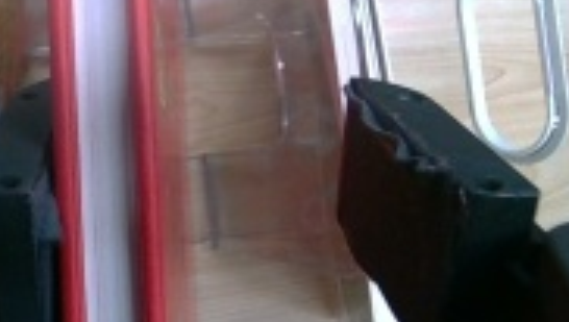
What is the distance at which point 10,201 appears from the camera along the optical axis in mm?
70

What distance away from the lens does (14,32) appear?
0.822 ft

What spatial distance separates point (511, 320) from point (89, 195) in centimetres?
5.0

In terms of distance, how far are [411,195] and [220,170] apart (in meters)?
0.248

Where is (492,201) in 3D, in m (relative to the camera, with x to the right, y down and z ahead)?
(0.022, 0.004, 0.080)

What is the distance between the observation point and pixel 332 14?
22.4 cm

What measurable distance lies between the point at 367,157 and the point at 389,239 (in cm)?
1.2

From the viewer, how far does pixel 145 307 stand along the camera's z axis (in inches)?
3.11

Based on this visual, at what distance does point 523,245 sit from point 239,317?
0.269 m

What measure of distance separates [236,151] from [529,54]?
20.8 cm

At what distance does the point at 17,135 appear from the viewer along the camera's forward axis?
0.083 meters

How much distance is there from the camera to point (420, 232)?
0.089 m

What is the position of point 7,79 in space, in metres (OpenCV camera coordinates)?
(-0.101, -0.029, 0.233)

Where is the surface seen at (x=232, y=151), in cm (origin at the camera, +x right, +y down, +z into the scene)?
(-2.7, -0.5, 33.8)

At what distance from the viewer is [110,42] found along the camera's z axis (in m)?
0.077

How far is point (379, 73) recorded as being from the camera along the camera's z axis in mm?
227

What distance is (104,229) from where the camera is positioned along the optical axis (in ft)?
0.255
